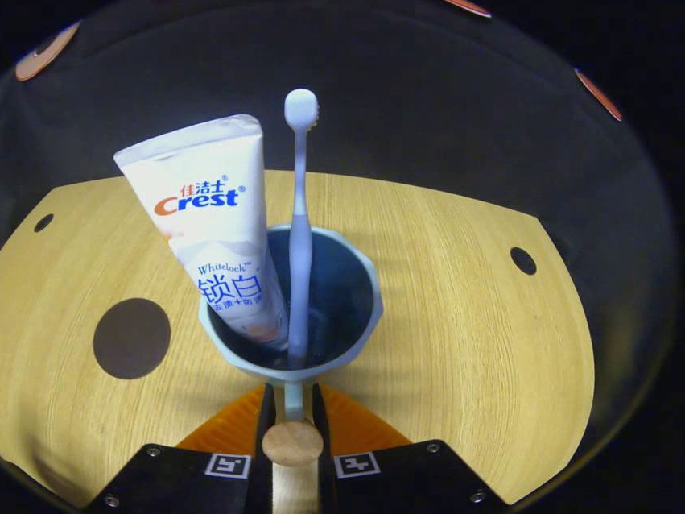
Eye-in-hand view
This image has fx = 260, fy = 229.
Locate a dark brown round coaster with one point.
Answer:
x=132, y=338
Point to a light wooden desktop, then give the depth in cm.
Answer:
x=464, y=317, 22.3 cm
